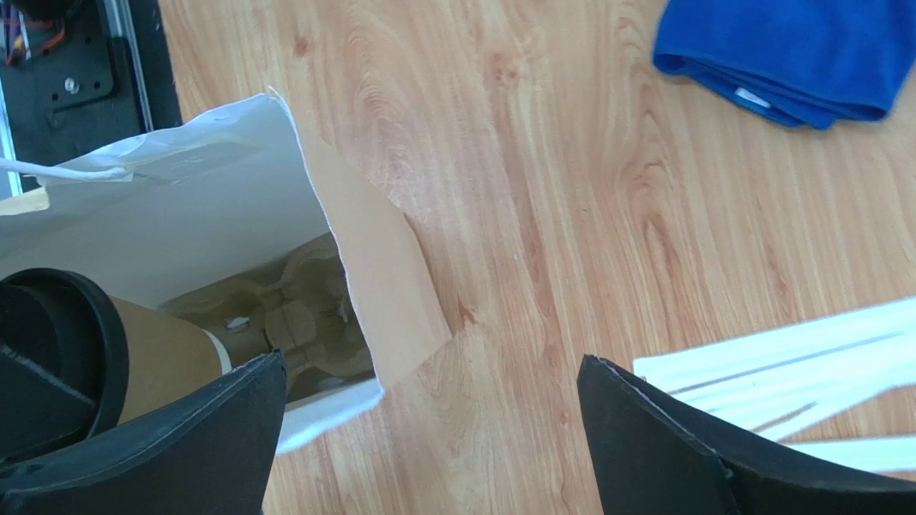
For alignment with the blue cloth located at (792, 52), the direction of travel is right.
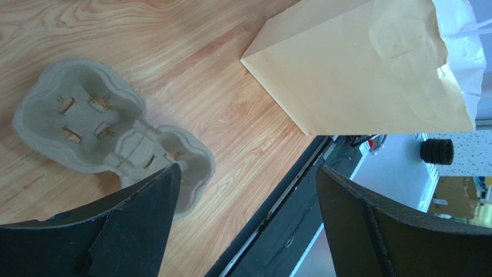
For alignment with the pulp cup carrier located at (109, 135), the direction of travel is left.
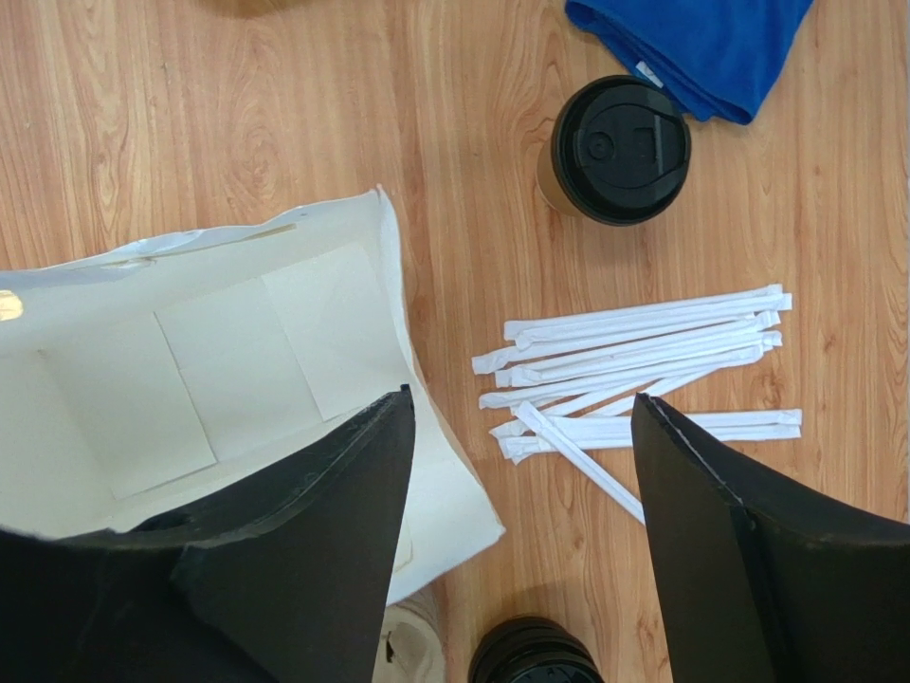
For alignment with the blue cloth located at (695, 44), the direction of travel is right.
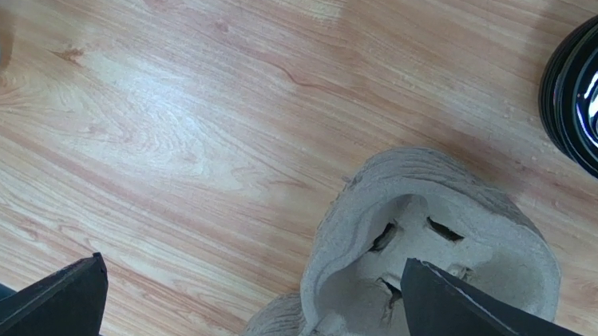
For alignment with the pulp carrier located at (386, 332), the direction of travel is right.
